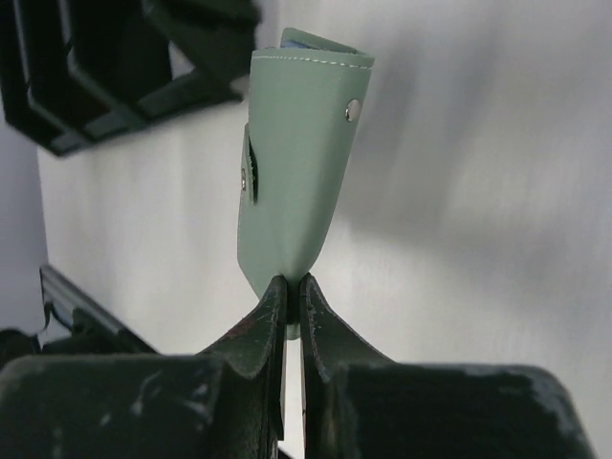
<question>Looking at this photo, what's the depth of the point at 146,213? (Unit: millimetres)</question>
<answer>The point at 146,213 appears at a camera distance of 387 millimetres.</answer>
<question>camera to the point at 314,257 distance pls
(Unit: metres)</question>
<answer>Seen from the camera, the point at 314,257 lies at a depth of 0.135 metres.</answer>
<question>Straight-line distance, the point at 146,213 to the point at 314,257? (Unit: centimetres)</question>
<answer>The segment joining the point at 146,213 and the point at 314,257 has a length of 30.3 centimetres.</answer>
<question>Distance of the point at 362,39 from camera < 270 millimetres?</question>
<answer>yes</answer>
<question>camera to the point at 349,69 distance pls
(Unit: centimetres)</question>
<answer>The point at 349,69 lies at roughly 10.7 centimetres from the camera.</answer>
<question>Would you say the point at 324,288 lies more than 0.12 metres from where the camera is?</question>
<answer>yes</answer>
